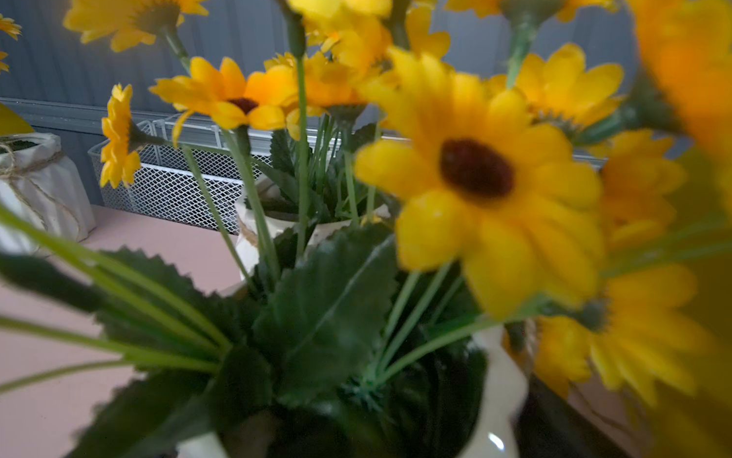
The estimated depth of the spot at (x=31, y=163) from the camera is 9.2in.
The distance separating the spot at (x=563, y=409) and the spot at (x=31, y=163) is roughly 13.7in.
The spot at (x=563, y=409) appears at a camera distance of 3.3in.
Between the spot at (x=124, y=152) and the spot at (x=146, y=416), the one more in the foreground is the spot at (x=146, y=416).
From the lens, the spot at (x=58, y=179) is about 9.8in away.
The distance between the camera and the spot at (x=23, y=351) comes out to 7.3in.
